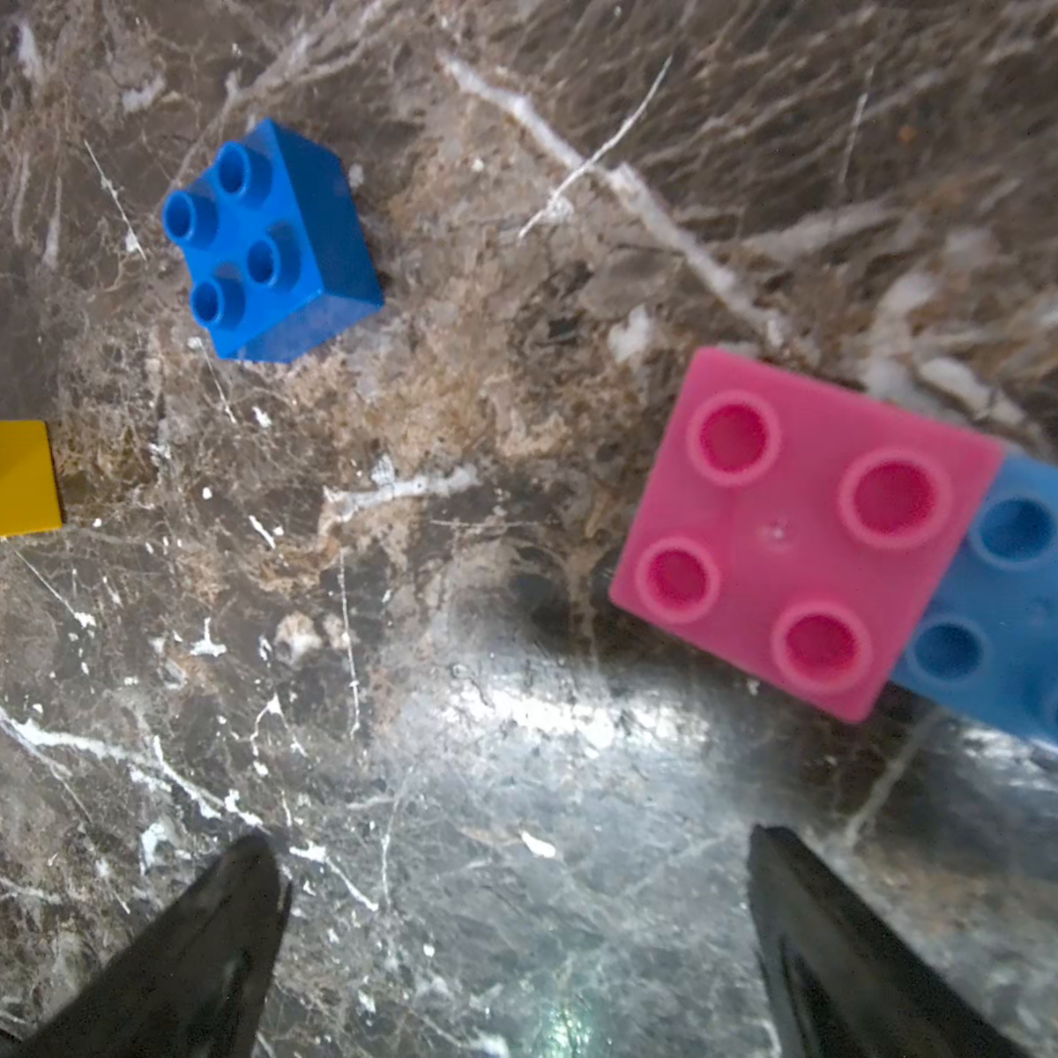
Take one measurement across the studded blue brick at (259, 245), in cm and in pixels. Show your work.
True span ~ 3.6 cm
Endpoints: (189, 268), (356, 215)
Span in pixels = sqrt((356 - 189)**2 + (268 - 215)**2) = 175 px
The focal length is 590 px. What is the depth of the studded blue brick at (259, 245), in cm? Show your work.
Depth = focal length * true span / span in pixels = 590 * 3.6 / 175 = 12.1 cm
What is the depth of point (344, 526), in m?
0.143
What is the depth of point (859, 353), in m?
0.094
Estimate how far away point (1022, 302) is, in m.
0.084
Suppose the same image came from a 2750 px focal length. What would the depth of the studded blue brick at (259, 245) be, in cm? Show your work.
Depth = focal length * true span / span in pixels = 2750 * 3.6 / 175 = 56.6 cm
